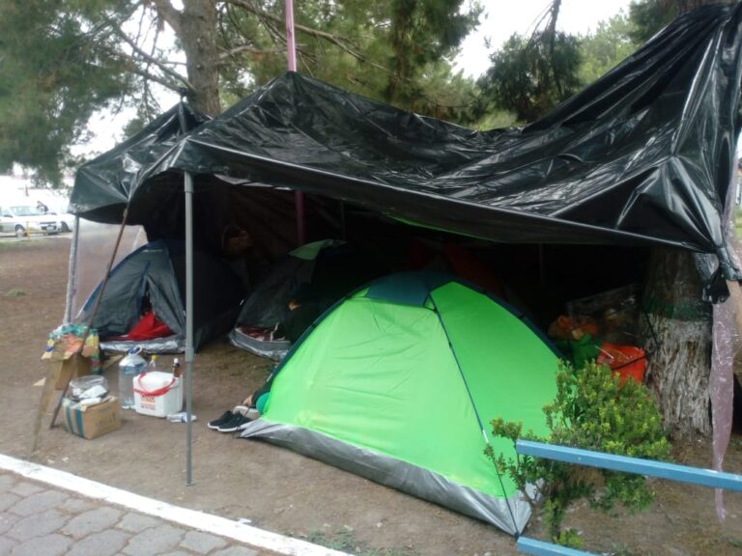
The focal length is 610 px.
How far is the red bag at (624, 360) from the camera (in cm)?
421.5
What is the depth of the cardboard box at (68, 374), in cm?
489.1
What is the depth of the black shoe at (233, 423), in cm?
461.7
